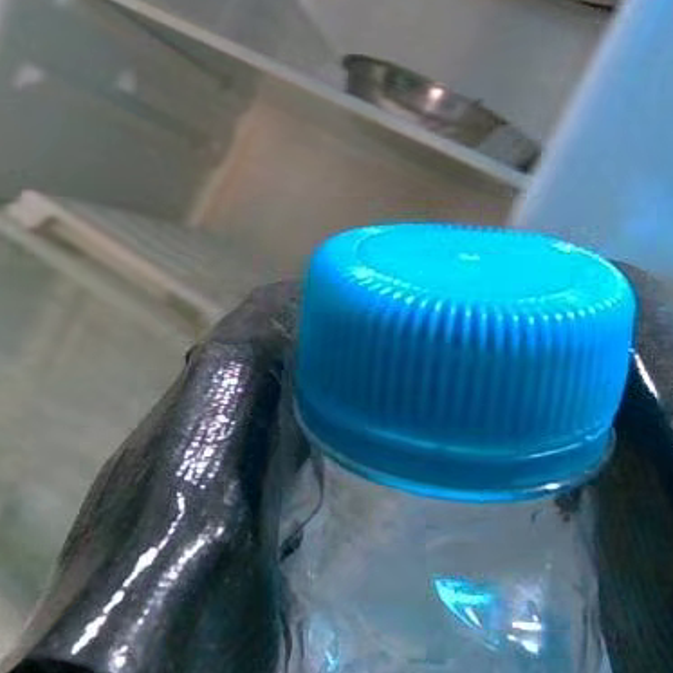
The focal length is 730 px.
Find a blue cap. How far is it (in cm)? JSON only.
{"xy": [462, 350], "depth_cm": 5.8}
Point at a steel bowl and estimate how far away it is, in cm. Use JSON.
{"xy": [390, 85], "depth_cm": 47.0}
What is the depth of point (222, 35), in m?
0.471
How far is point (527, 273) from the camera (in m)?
0.067
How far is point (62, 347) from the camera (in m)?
0.484
